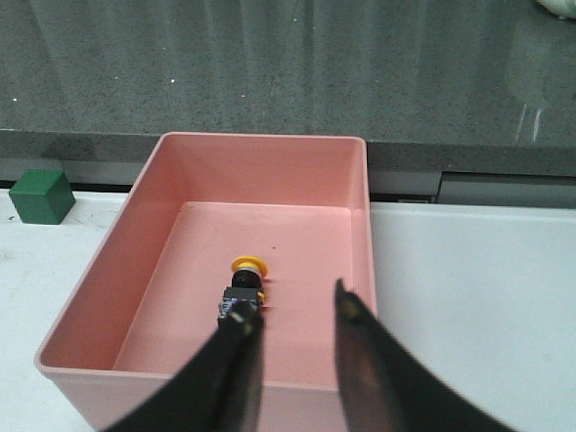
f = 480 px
- Need the closer of the surface at <373, 76> and the surface at <67, 4> to the camera.
- The surface at <373, 76>.
- I'd like the distance from the camera to the surface at <386, 37>.
- 82.0 cm.
- Which has the lower depth value, the surface at <146, 297> or the surface at <389, 96>?
- The surface at <146, 297>.
- Distance from camera to the surface at <70, 96>: does it exceed 28 cm? (Y/N)
- Y.
- Find the distance between the surface at <572, 364> and the camera.
- 44.0 cm.
